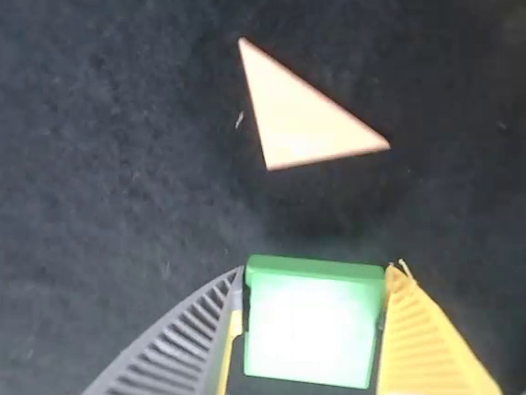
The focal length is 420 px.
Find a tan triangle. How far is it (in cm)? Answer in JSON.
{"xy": [300, 115], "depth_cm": 13.3}
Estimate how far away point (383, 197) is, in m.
0.153
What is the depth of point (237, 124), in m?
0.131
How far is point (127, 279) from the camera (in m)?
0.158
